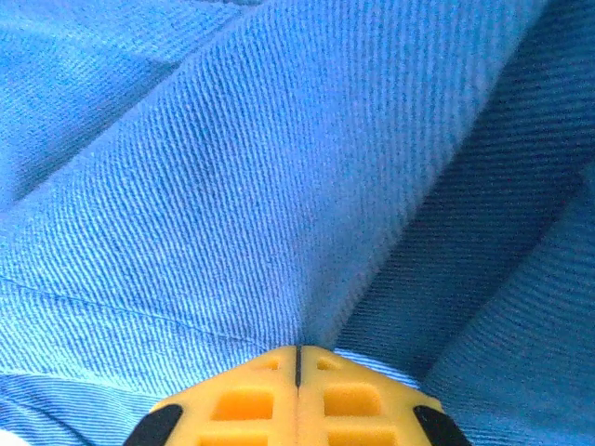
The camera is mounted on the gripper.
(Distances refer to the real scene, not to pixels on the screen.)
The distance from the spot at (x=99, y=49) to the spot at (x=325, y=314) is 3.9 inches.
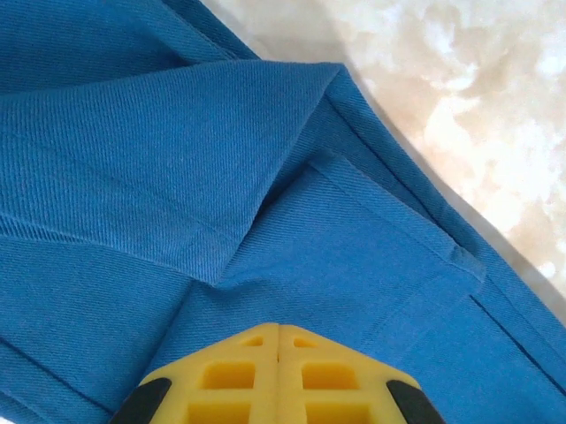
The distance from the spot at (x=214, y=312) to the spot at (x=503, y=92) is 8.4 inches.
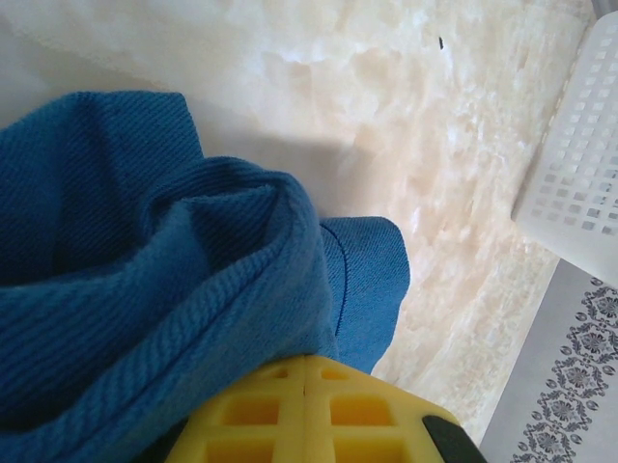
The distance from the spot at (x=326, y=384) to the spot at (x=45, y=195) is 3.1 inches.
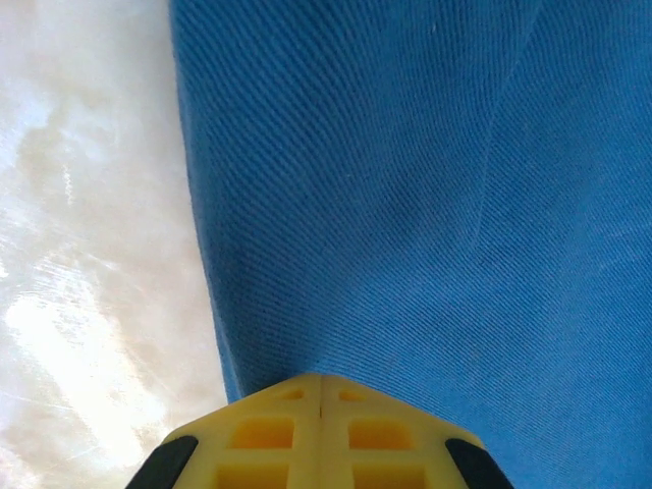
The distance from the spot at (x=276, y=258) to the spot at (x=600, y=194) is 4.4 inches.
